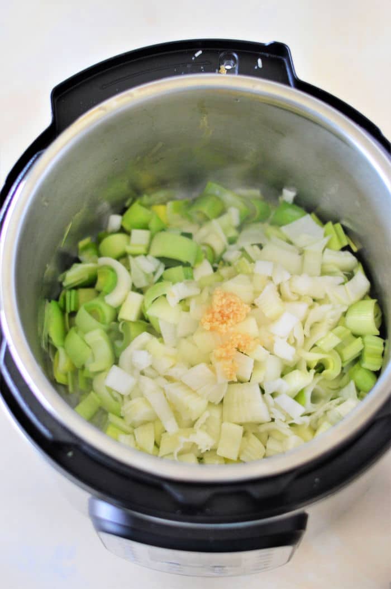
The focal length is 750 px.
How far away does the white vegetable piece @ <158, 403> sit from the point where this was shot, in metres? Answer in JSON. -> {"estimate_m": 0.430}
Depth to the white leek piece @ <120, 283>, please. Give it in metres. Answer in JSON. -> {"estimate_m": 0.471}
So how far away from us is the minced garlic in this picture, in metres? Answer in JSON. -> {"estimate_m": 0.445}
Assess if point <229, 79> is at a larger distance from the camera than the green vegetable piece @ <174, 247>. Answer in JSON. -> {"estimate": false}
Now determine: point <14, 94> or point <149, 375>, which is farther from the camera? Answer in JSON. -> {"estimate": "point <14, 94>"}
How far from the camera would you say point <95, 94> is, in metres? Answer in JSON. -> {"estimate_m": 0.420}
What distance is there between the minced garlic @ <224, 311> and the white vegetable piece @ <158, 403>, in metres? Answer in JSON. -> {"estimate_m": 0.067}
